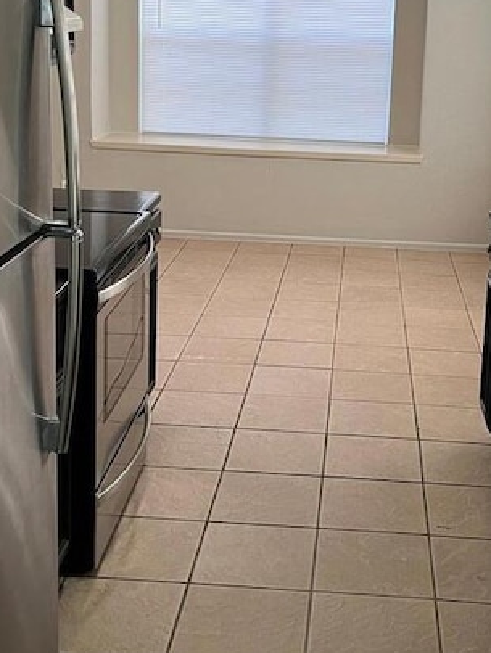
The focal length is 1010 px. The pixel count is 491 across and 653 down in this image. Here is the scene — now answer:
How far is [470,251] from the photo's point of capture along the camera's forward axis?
22.0ft

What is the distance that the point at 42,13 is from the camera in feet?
5.65

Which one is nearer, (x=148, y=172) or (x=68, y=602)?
(x=68, y=602)

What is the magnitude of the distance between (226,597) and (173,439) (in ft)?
3.40

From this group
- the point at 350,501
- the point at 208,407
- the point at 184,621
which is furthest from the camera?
the point at 208,407

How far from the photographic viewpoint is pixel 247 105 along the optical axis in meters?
6.87

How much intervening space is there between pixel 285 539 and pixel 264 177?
386 cm

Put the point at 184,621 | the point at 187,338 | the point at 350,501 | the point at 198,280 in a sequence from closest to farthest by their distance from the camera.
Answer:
the point at 184,621 < the point at 350,501 < the point at 187,338 < the point at 198,280

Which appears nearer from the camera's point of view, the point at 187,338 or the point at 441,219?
the point at 187,338

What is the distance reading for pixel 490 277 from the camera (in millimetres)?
3519

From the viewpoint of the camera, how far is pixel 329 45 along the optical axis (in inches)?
261

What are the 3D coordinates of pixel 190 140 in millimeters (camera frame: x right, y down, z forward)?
(-378, -1278, 6931)

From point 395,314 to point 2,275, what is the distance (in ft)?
12.9

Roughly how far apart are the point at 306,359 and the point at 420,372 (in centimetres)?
53

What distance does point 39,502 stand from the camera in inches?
78.8

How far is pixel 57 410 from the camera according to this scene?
2069mm

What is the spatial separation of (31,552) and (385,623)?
120 cm

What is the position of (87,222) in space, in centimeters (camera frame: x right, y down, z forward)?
(-50, -34, 330)

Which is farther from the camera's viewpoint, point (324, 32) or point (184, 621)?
point (324, 32)

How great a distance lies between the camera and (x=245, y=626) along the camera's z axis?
9.26 ft

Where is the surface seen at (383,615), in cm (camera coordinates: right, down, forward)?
(38, 78, 286)

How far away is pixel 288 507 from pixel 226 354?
1457mm

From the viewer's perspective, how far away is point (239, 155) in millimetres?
6676
